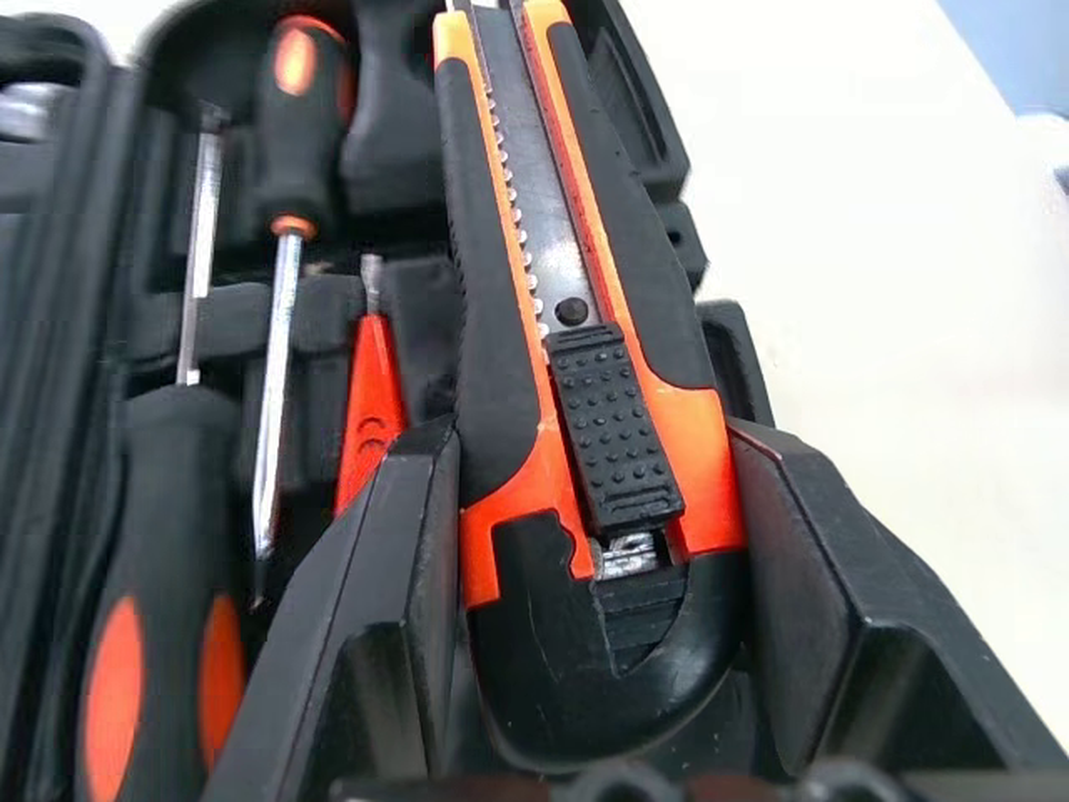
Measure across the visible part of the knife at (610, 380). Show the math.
True span ~ 3.5 cm
Edges: (458, 388), (713, 375)
Span in pixels = sqrt((713 - 458)**2 + (388 - 375)**2) = 255 px
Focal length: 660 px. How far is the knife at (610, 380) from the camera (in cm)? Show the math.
Depth = focal length * true span / span in pixels = 660 * 3.5 / 255 = 9.1 cm
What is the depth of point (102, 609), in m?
0.12
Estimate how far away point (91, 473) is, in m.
0.13
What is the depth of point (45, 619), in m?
0.12
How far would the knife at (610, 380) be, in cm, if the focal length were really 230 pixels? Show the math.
Depth = focal length * true span / span in pixels = 230 * 3.5 / 255 = 3.2 cm
